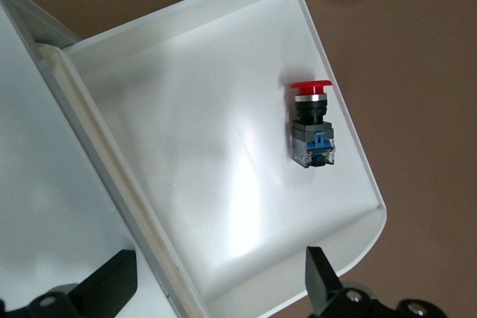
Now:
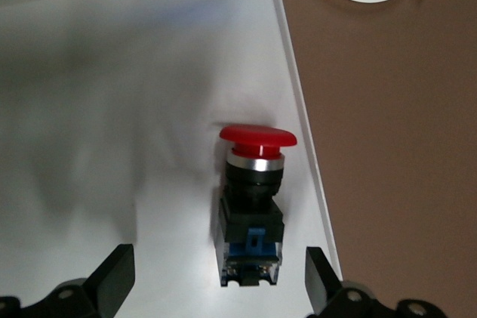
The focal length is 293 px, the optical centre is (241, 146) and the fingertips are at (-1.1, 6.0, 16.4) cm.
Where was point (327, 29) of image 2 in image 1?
[327, 17]
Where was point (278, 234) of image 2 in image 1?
[331, 134]
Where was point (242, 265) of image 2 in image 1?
[314, 154]
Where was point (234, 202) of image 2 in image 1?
[305, 121]
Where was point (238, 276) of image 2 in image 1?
[313, 162]
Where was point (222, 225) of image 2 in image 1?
[298, 137]
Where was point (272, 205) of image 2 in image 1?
[323, 121]
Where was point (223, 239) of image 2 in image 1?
[302, 142]
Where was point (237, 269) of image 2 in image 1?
[311, 157]
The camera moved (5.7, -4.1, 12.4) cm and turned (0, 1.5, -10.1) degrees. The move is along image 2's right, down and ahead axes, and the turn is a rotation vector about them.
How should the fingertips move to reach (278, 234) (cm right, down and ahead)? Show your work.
In image 1: (331, 134)
Lens distortion: small
Without the rotation = (331, 134) rotated by (0, -1.5, 10.1) degrees = (323, 149)
Disparity in y = 149 - 234 = -85 px
Pixels from centre = 149 - 146 = 3 px
Depth = (focal length · move down - pixels from centre · move ahead) / disparity = (293 · (-4.1) - 3 · 12.4) / (-85) = (-1201.3 - 37.2) / (-85) = -1238.5 / (-85) = 14.6 cm
Right of the camera = (x - centre x) · depth / focal length = (278 - 241) · 14.6 / 293 = 1.8 cm
Down from the camera = (y - centre y) · depth / focal length = (234 - 146) · 14.6 / 293 = 4.4 cm
From the fingertips = (right, down, depth) - fingertips = (1.8, 4.4, 14.6) - (-1.1, 6.0, 16.4) = (2.9, -1.6, -1.8) cm
Between the fingers? maybe
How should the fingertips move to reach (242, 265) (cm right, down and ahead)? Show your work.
In image 1: (314, 154)
Lens distortion: small
Without the rotation = (314, 154) rotated by (0, -1.5, 10.1) degrees = (303, 166)
Disparity in y = 166 - 265 = -99 px
Pixels from centre = 166 - 146 = 20 px
Depth = (focal length · move down - pixels from centre · move ahead) / disparity = (293 · (-4.1) - 20 · 12.4) / (-99) = (-1201.3 - 248) / (-99) = -1449.3 / (-99) = 14.6 cm
Right of the camera = (x - centre x) · depth / focal length = (242 - 241) · 14.6 / 293 = 0.0 cm
Down from the camera = (y - centre y) · depth / focal length = (265 - 146) · 14.6 / 293 = 5.9 cm
From the fingertips = (right, down, depth) - fingertips = (0.0, 5.9, 14.6) - (-1.1, 6.0, 16.4) = (1.1, -0.1, -1.8) cm
Between the fingers? yes
